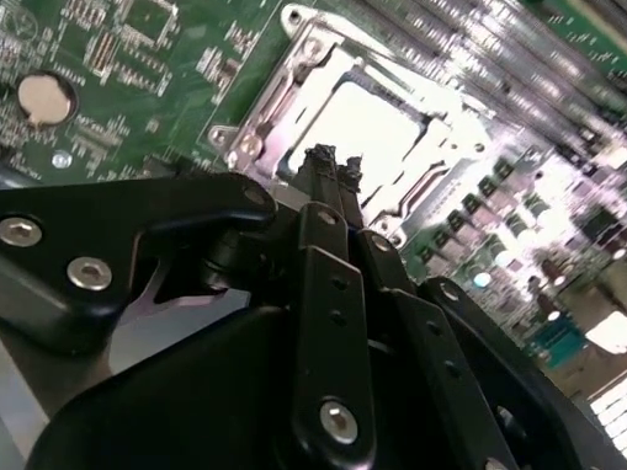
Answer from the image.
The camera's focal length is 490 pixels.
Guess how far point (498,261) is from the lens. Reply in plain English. It's roughly 231 millimetres from the lens.
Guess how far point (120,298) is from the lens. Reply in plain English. It's roughly 70 millimetres from the lens.
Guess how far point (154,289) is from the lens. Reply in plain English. It's roughly 95 millimetres from the lens.
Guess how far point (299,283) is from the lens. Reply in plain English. It's roughly 89 millimetres from the lens.
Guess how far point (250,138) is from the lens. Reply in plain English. It's roughly 196 millimetres from the lens.
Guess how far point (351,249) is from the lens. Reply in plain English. It's roughly 123 millimetres from the lens.
